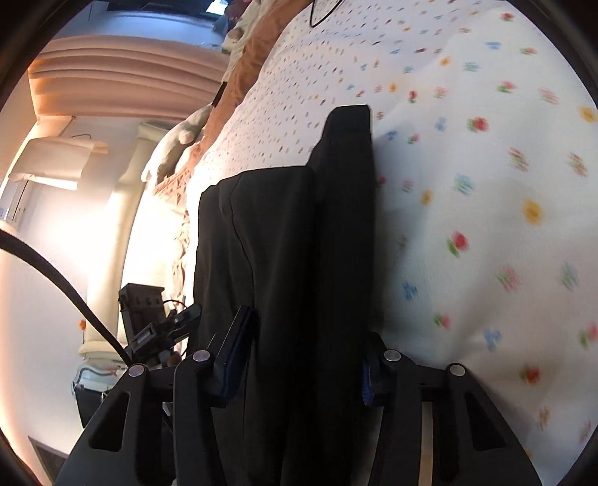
Tell me the distance from the viewpoint to point (266, 384). Measure in m. Return JSON.

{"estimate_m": 0.089}

Find the distance between the garment at (292, 239) and the camera. Measure in m. Return JSON.

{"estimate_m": 0.105}

Tell me the distance between the camera and point (288, 298). Measure in m. Return JSON.

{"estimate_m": 0.098}

